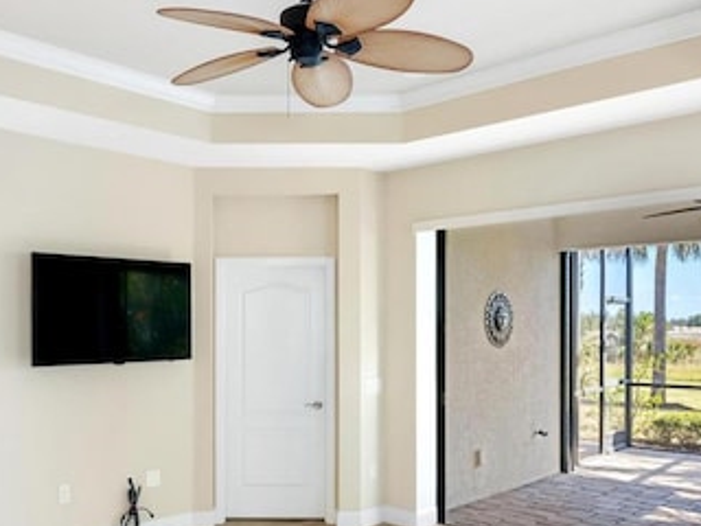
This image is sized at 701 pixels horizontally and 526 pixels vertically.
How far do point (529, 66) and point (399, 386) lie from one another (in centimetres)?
249

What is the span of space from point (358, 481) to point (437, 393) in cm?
95

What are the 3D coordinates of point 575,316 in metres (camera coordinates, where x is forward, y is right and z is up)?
(8.11, 2.48, -0.64)

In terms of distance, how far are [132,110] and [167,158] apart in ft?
2.44

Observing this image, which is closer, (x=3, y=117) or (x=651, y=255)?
(x=3, y=117)

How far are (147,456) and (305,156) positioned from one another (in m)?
2.48

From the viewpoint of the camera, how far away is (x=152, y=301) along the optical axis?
4.73 metres

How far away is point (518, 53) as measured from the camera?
4.25 m

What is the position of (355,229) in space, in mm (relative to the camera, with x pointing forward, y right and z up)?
(5453, 20, 247)

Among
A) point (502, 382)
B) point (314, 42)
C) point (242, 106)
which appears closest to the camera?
point (314, 42)

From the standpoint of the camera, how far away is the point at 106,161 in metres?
4.74

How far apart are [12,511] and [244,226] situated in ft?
8.77

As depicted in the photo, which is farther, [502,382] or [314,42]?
[502,382]

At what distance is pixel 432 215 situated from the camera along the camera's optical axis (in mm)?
5428

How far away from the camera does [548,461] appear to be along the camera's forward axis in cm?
740

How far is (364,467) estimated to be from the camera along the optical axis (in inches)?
209

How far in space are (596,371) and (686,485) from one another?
1860 millimetres

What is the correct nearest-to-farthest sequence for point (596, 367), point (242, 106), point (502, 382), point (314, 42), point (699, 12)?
point (314, 42), point (699, 12), point (242, 106), point (502, 382), point (596, 367)

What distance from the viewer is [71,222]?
451 centimetres

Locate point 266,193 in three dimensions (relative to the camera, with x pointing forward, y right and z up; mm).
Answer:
(5375, -668, 519)

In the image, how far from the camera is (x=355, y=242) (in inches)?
214

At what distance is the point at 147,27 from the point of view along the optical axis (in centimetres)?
368

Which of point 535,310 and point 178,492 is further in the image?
point 535,310
